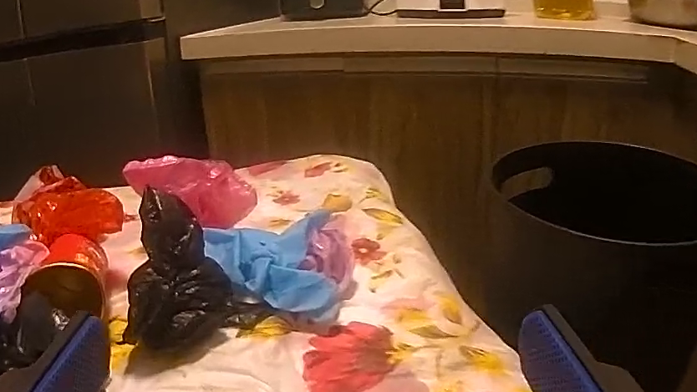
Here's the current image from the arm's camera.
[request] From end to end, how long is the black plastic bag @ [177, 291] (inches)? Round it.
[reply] 4
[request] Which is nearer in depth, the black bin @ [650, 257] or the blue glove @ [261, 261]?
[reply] black bin
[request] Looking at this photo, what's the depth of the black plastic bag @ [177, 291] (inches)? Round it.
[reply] 13
